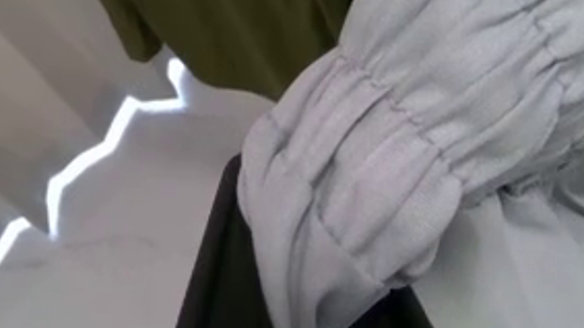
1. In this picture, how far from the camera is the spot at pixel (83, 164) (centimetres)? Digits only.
156
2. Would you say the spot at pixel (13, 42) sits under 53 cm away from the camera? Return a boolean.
False
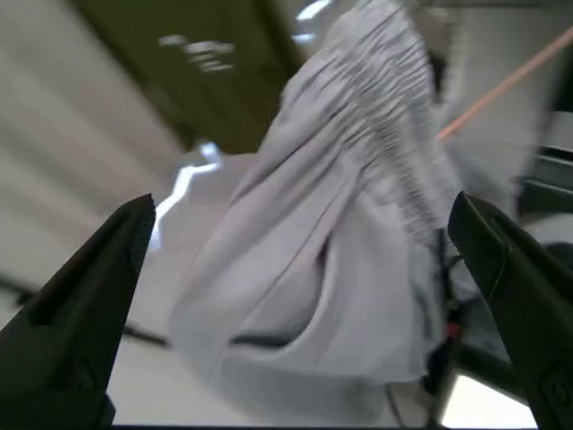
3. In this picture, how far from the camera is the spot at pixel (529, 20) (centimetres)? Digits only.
142
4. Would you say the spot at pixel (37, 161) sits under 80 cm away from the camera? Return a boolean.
False
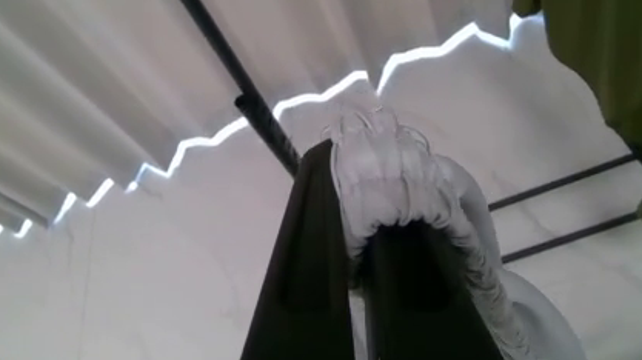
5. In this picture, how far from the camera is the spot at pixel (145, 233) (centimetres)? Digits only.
168
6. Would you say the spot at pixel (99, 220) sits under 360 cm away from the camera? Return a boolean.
True
